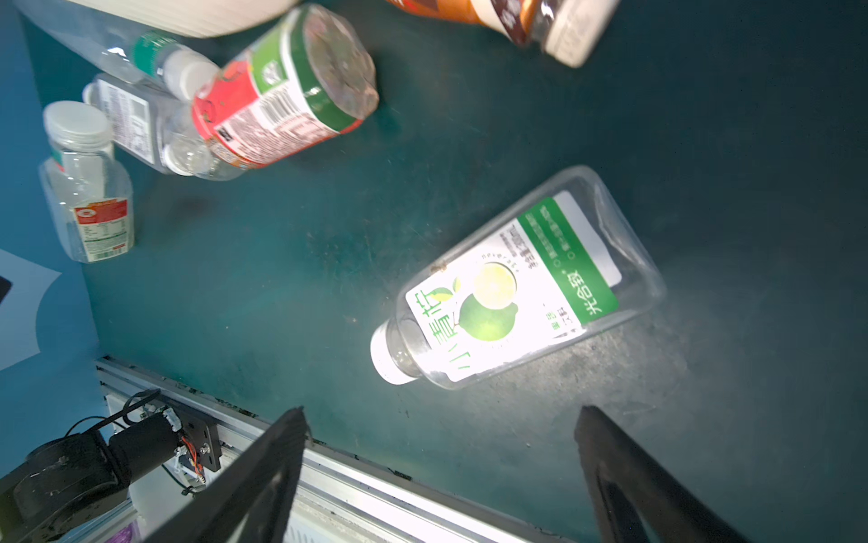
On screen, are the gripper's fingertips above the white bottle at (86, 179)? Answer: no
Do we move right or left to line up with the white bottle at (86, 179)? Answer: left
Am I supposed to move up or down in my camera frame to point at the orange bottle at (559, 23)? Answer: up
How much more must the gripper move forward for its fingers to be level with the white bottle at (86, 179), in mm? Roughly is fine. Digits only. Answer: 248
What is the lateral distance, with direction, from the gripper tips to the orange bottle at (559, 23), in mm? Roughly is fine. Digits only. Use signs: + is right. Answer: +54
